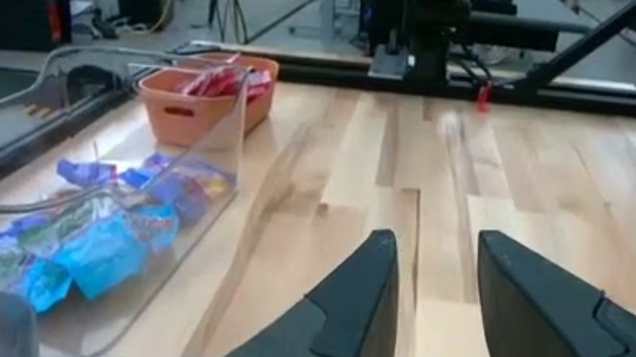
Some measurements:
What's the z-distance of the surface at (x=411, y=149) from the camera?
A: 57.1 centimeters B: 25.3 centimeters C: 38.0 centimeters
A
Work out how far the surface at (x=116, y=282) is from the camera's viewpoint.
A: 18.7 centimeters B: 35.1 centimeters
B
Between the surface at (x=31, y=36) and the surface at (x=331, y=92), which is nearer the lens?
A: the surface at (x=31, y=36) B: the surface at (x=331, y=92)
B
